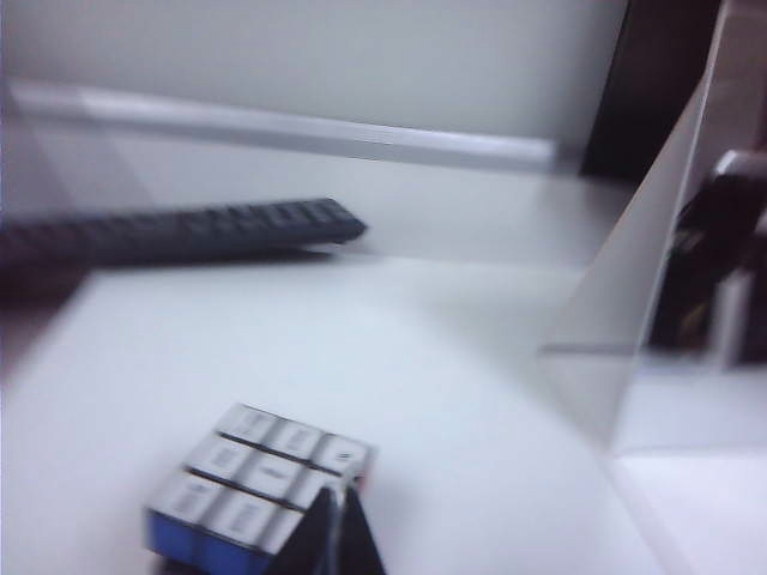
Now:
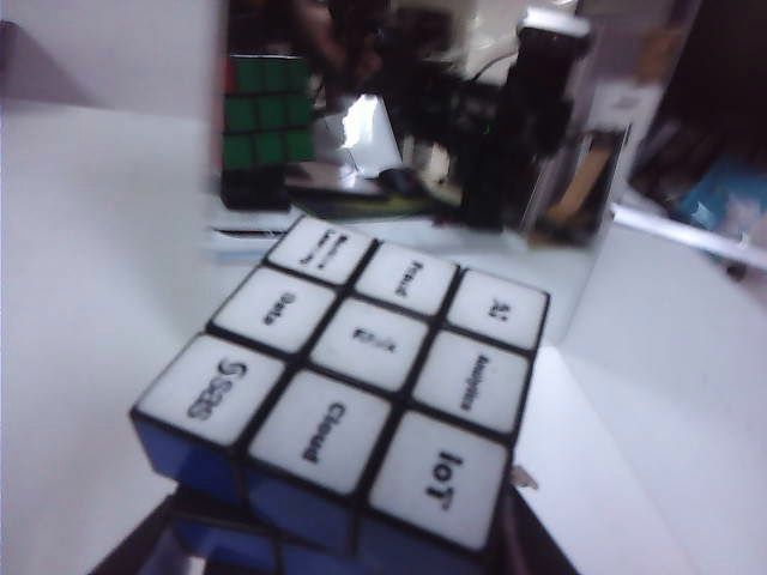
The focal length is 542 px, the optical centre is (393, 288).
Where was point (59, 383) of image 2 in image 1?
[540, 456]
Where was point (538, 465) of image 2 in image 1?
out of view
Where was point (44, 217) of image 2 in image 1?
[441, 335]
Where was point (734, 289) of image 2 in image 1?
out of view
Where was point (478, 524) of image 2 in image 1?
moved
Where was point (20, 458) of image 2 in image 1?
[554, 508]
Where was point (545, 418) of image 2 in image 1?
out of view
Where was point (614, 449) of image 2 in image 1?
out of view
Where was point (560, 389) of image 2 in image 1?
out of view
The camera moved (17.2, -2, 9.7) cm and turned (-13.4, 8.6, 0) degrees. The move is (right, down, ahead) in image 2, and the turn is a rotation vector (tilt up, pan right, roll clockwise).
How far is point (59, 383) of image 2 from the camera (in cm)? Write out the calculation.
Match in image 1: (540, 456)
Lens distortion: small
Corrected for the turn = (540, 456) rotated by (13.4, -8.6, 0) degrees = (451, 321)
Parallax in x = 451 - 59 = 392 px
Pixels from centre = 451 - 393 = 58 px
Depth = (focal length * move right - pixels from centre * move ahead) / parallax = (542 * 17.2 - 58 * 9.7) / 392 = (9322.4 - 562.6) / 392 = 8759.8 / 392 = 22.3 cm
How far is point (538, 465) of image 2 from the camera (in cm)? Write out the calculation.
Match in image 1: out of view, so can't triangulate
Estimated depth ~ 24.6 cm
